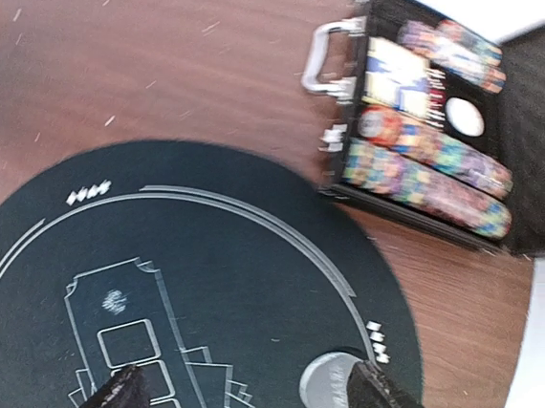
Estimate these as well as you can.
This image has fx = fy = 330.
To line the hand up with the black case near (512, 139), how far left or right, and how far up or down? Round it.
right: 30cm; up: 5cm
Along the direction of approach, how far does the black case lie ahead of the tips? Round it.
22cm
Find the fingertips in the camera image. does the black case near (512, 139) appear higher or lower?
higher
